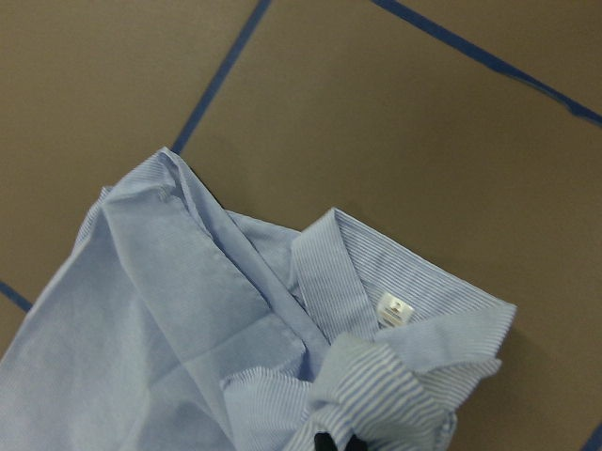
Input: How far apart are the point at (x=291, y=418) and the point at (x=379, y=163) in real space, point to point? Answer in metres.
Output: 0.197
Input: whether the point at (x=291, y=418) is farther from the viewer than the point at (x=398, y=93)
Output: No.
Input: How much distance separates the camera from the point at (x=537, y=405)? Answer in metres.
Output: 0.320
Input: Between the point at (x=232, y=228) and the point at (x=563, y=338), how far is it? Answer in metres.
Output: 0.262
